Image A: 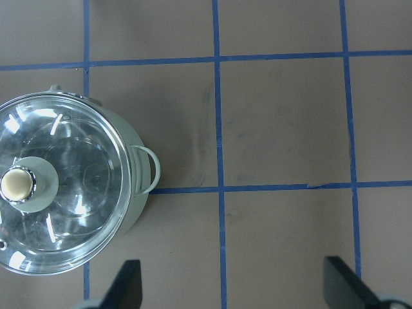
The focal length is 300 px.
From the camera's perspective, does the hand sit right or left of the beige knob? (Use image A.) Right
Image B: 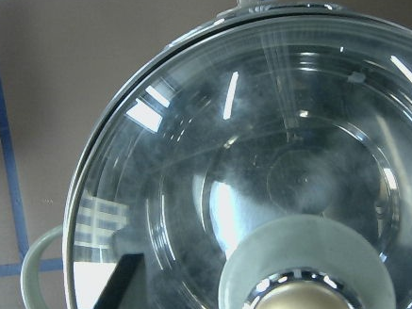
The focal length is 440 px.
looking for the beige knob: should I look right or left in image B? Right
